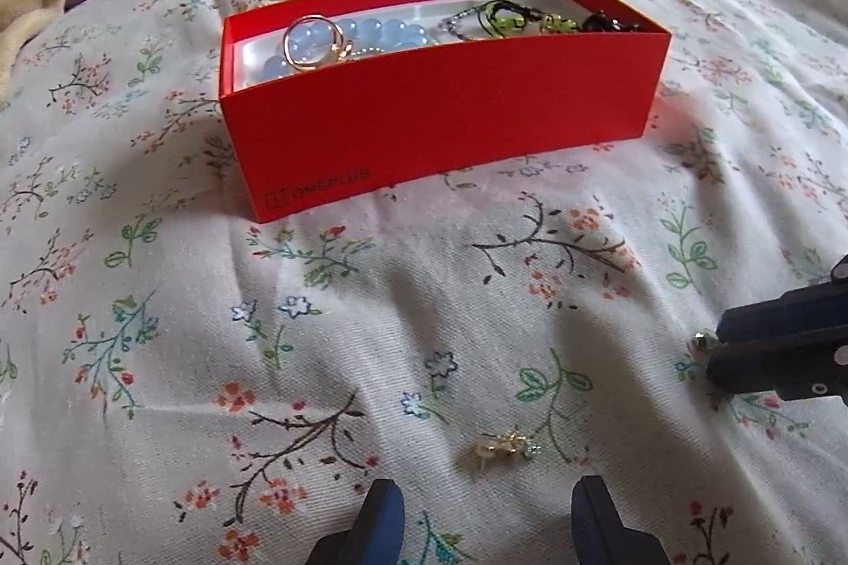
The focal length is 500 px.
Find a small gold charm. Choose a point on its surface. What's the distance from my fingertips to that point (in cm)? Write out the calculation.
Where the fingertips would meet: at (492, 482), depth: about 13.1 cm
Small gold charm: at (512, 444), depth: about 13.5 cm
Forward = object depth - fingertip depth = 13.5 - 13.1 = 0.4 cm
Right of the fingertips: about 0.6 cm
Down from the fingertips: about -1.0 cm
Straight-line distance = sqrt(forward^2 + right^2 + down^2) = sqrt(0.4^2 + 0.6^2 + (-1.0)^2) = 1.2 cm
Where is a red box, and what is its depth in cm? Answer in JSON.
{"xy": [343, 130], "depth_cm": 15.6}
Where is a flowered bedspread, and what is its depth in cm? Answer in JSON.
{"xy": [186, 389], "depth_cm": 12.9}
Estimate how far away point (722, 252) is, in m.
0.176
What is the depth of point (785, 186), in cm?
19.7
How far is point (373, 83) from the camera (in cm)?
14.6
